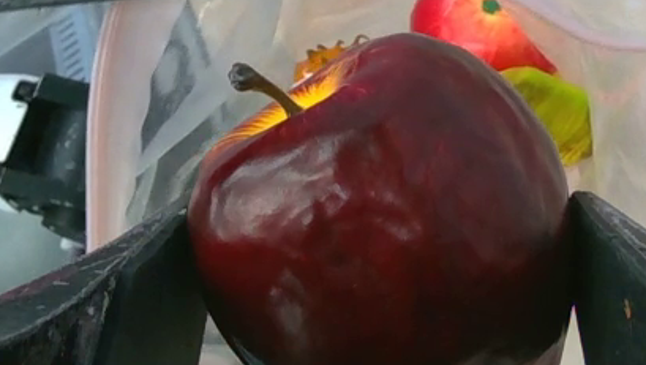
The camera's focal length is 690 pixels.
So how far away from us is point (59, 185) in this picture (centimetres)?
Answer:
36.5 cm
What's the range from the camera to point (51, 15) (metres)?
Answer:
0.644 m
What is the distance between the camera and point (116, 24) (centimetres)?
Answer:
17.6 cm
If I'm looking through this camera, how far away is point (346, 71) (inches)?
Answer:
4.7 in
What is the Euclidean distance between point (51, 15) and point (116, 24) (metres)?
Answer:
0.519 m
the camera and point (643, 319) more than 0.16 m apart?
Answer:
no
